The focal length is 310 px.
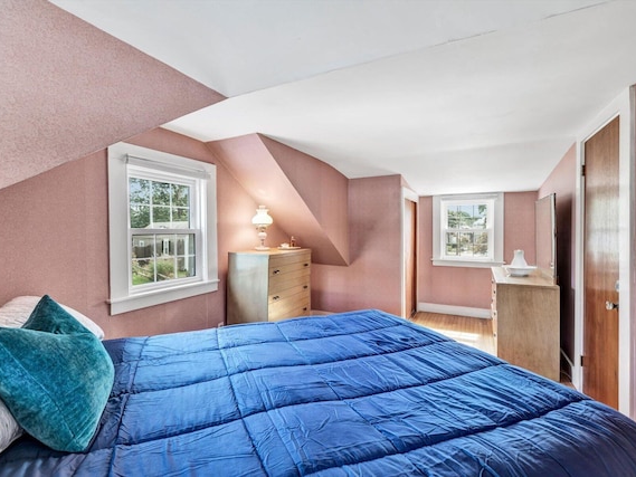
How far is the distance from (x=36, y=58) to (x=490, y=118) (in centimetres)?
252

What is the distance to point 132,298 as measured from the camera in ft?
7.64

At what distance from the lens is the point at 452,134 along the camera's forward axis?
2.60 m

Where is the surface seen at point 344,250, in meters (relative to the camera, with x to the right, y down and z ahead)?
(0.37, 0.17, 4.25)

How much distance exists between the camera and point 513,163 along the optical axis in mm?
3265

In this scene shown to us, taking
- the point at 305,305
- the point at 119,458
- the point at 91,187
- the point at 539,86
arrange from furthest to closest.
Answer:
the point at 305,305
the point at 91,187
the point at 539,86
the point at 119,458

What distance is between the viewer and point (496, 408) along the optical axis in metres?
1.06

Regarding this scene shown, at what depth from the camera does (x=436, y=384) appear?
48.3 inches

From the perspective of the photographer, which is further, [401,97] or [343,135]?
[343,135]

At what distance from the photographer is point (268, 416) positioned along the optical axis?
39.5 inches

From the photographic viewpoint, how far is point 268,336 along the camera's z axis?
1721mm

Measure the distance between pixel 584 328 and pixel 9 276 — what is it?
3.87 metres

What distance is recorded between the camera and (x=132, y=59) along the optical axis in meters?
1.21

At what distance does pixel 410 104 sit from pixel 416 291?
3.54m

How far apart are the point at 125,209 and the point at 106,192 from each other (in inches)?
7.0

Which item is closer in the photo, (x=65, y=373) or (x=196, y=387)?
(x=65, y=373)

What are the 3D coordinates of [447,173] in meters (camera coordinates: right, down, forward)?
(1.56, -0.78, 3.75)

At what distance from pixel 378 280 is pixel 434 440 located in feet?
10.8

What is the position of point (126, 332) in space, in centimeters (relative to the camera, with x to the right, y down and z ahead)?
(-148, 73, 233)

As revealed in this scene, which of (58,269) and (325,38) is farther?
(58,269)

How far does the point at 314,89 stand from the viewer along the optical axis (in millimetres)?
1828

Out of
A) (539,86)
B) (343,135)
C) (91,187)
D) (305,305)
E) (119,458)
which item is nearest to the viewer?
(119,458)

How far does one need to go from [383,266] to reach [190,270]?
243 cm
